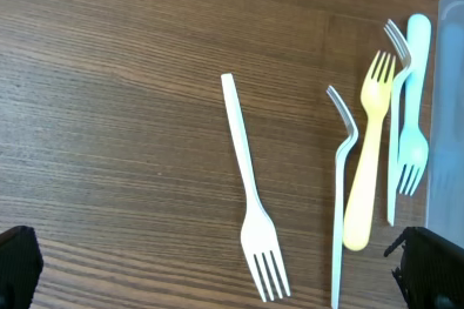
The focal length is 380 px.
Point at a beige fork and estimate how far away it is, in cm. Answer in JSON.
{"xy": [380, 78], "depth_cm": 32.1}
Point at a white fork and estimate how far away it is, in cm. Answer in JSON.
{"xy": [260, 242], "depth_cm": 27.8}
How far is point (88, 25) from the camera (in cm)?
30.1
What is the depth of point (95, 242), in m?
0.267
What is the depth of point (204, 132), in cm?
29.5
